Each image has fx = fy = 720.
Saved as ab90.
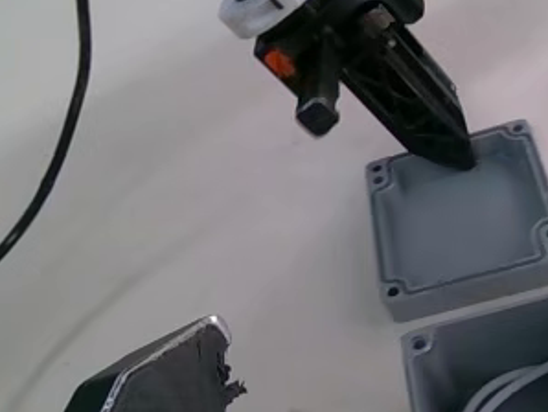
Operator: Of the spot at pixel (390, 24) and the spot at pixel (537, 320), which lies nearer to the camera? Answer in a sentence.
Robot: The spot at pixel (537, 320) is closer.
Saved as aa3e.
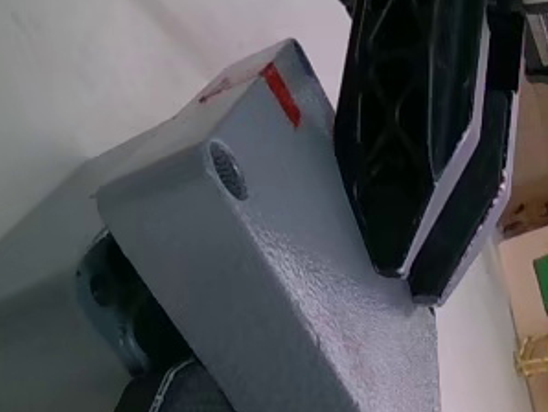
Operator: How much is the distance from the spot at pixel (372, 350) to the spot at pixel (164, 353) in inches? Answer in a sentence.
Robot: That's roughly 1 inch.
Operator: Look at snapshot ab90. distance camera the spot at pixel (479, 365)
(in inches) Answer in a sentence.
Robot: The spot at pixel (479, 365) sits about 9 inches away.
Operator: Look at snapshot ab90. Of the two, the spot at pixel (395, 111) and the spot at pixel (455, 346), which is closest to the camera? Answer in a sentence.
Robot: The spot at pixel (455, 346) is closer to the camera.
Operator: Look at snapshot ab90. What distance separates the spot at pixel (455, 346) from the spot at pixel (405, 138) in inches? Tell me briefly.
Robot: approx 4 inches
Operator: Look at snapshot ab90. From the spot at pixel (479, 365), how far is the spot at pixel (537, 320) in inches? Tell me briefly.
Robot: Somewhere around 1 inch.
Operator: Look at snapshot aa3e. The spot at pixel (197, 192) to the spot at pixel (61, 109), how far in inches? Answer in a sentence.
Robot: I get 4 inches.
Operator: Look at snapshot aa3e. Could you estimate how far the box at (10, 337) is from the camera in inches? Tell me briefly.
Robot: About 4 inches from the camera.
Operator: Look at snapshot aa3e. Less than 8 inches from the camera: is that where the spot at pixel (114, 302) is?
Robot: Yes.
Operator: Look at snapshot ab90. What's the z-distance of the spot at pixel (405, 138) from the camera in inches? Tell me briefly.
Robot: 11 inches.
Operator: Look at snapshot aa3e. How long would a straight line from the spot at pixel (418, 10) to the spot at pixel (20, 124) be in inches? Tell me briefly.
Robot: Best guess: 3 inches.
